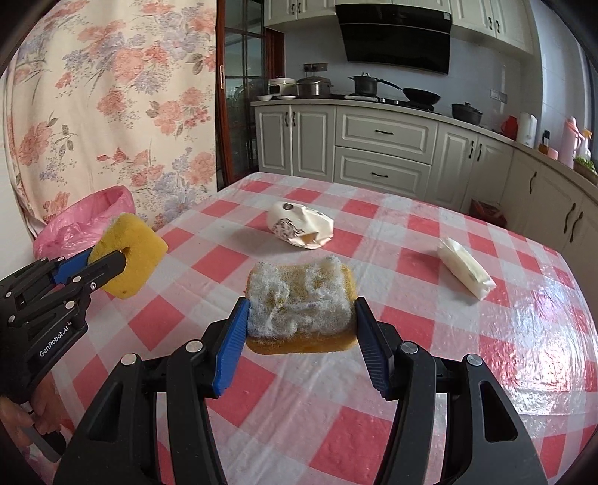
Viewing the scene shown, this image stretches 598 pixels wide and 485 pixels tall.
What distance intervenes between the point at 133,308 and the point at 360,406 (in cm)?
25.6

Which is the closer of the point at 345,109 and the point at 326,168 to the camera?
the point at 345,109

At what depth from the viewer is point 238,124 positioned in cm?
191.9

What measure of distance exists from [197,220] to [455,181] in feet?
5.25

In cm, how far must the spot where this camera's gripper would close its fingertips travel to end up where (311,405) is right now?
8.4

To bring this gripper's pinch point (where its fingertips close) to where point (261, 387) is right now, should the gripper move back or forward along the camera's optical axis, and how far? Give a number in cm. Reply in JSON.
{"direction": "forward", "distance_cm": 2.5}

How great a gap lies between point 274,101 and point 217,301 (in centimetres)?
189.3

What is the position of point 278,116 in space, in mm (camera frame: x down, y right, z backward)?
(-1086, -186, -1697)

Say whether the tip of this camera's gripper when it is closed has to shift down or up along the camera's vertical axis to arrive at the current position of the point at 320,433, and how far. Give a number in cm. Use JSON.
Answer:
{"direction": "down", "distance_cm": 9.6}

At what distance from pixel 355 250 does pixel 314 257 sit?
5.5cm

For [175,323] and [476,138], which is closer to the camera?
[175,323]

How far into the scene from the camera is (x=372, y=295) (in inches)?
9.08

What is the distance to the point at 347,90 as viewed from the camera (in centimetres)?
173.2

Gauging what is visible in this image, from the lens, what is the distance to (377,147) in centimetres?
148.1

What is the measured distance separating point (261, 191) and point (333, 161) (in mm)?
1411

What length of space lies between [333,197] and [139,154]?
53.2 cm

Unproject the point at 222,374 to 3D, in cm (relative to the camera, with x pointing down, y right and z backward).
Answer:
(4.3, -2.6, -6.5)

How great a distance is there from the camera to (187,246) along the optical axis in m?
0.31

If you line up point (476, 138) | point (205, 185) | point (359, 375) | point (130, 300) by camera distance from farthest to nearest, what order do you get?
point (476, 138)
point (205, 185)
point (130, 300)
point (359, 375)

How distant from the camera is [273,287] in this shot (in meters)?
0.12

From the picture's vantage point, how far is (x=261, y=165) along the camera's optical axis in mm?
2068

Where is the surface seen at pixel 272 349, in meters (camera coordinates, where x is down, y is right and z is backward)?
(0.050, -0.014, -0.105)

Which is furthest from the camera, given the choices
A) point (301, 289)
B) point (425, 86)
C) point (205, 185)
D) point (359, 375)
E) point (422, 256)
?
point (425, 86)

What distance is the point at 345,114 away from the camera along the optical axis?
1453 millimetres

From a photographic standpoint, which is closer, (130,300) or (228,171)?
(130,300)

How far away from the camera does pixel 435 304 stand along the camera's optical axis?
0.699 ft

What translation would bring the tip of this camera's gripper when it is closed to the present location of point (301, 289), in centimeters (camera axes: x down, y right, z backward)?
(-1.4, -0.1, 0.9)
